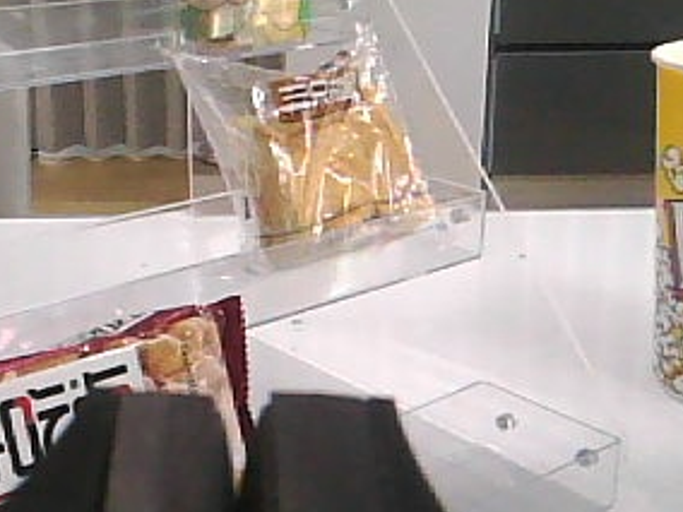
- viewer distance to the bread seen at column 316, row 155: 50 cm.
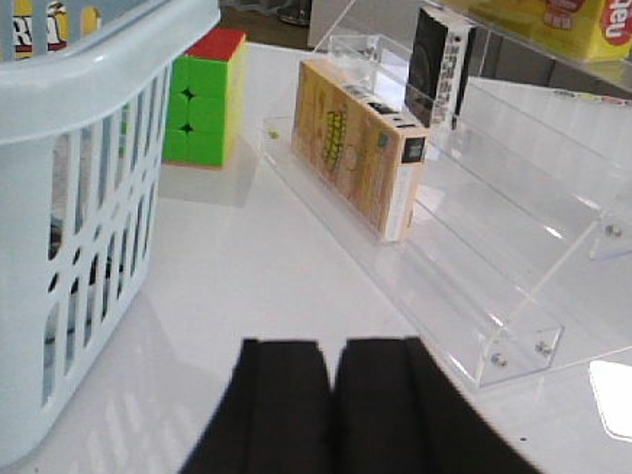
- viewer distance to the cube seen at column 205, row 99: 54 cm.
